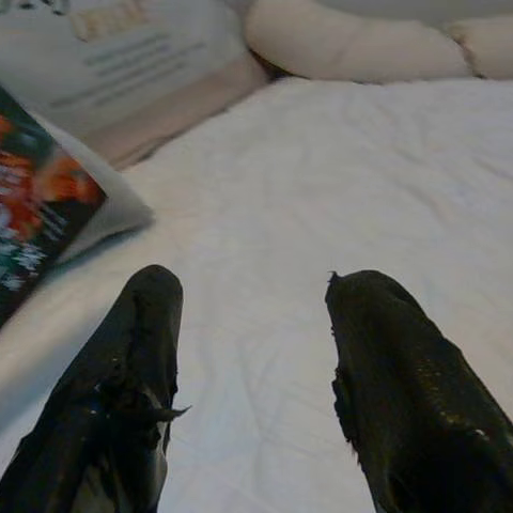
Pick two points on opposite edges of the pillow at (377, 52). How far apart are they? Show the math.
Physical span ≈ 49.2 cm
Opposite edges: (246, 26), (468, 71)
Span in the image = sqrt((468 - 246)^2 + (71 - 26)^2) = 227 px
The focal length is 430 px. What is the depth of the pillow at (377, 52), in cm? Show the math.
Depth = focal length * physical span / span in the image = 430 * 49.2 / 227 = 93.2 cm
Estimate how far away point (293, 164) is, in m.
0.65
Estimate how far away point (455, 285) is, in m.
0.39
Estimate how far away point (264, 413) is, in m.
0.30
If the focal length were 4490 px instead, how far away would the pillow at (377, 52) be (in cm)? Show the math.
Depth = focal length * physical span / span in the image = 4490 * 49.2 / 227 = 973.2 cm
